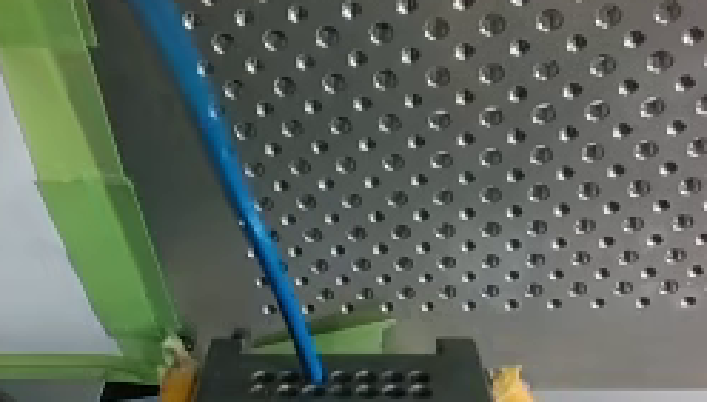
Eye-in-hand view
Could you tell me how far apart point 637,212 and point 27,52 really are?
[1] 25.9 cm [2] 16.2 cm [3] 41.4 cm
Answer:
1
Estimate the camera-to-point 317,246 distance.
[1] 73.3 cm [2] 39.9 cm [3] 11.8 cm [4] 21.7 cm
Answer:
2
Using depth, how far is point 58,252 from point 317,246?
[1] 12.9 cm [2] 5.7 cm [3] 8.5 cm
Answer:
1
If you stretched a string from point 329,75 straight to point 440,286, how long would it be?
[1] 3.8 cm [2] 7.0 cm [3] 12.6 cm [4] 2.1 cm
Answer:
3
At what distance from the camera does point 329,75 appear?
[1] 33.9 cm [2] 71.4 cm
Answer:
1
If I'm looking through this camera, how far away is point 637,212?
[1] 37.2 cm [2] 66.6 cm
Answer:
1
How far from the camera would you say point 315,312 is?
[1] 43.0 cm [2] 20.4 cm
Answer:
1
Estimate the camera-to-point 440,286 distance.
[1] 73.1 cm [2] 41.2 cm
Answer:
2
